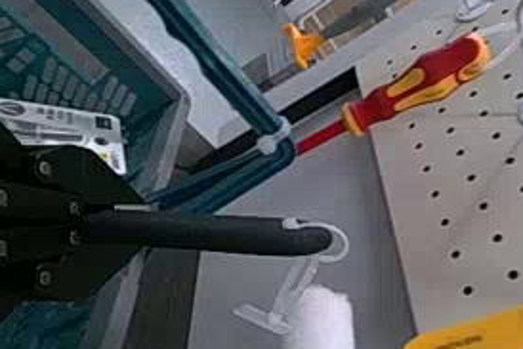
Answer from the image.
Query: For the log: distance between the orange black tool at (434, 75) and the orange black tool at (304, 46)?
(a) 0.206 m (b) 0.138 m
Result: (a) 0.206 m
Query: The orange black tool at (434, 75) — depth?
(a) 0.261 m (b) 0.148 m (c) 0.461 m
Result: (a) 0.261 m
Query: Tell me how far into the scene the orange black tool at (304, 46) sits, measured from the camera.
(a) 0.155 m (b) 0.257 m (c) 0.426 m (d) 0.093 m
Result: (c) 0.426 m
